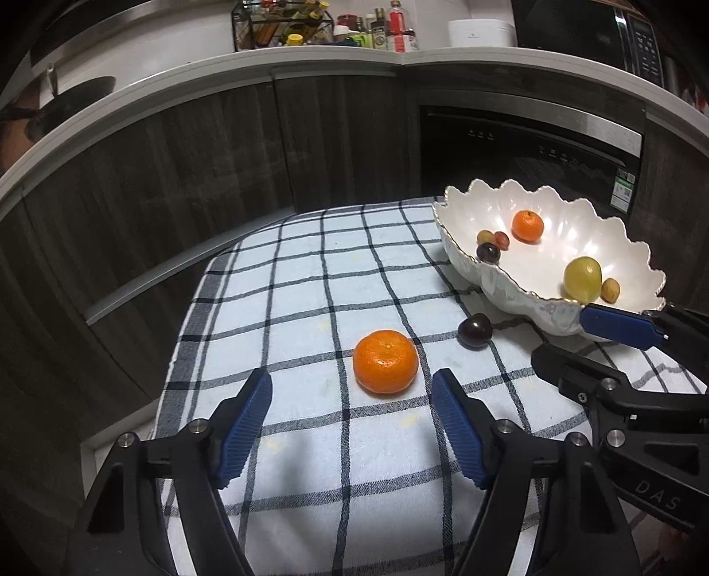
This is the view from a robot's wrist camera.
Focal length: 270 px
<question>Report the point-to-point distance between the white scalloped bowl seen at <503, 281> and the yellow-green fruit seen at <582, 274>.
[A] 11.6cm
[B] 5.5cm</question>
<answer>A</answer>
<question>Before the grasp: does the mandarin seen at <385, 359> fit within a 6cm grip aperture?
[A] No
[B] Yes</question>
<answer>B</answer>
<question>What's the spatial distance between the mandarin seen at <385, 359> and the checked cloth seen at <350, 483>?
[A] 1.0cm
[B] 4.0cm
[C] 2.0cm
[D] 8.1cm</question>
<answer>D</answer>
